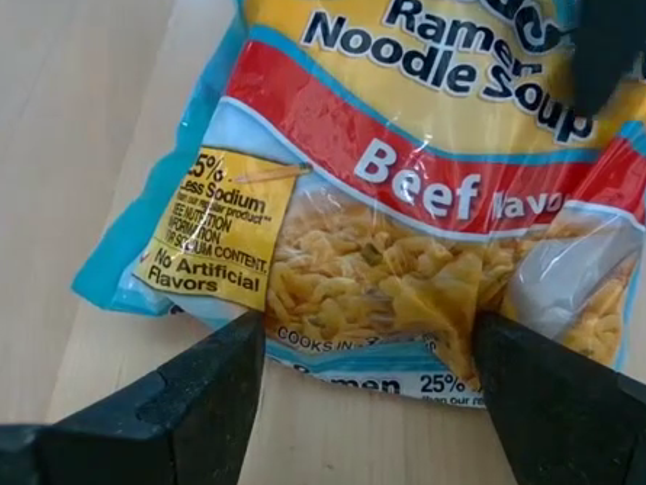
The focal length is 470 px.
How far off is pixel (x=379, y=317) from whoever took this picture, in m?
0.106 meters
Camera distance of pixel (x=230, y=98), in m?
0.114 meters
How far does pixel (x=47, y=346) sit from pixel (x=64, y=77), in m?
0.111 meters
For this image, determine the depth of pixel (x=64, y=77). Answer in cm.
18.6 centimeters
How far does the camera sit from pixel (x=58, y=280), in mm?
143 millimeters
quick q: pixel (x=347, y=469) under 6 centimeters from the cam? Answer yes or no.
No
